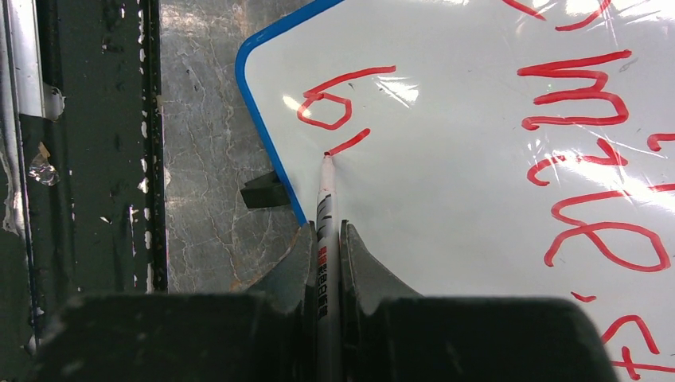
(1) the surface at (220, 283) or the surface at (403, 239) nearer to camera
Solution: The surface at (403, 239), it seems.
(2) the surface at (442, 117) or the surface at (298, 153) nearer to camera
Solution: The surface at (442, 117), it seems.
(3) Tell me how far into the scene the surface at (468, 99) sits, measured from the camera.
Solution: Maybe 15.2 centimeters.
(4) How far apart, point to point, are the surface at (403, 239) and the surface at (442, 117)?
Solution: ~7.1 centimeters
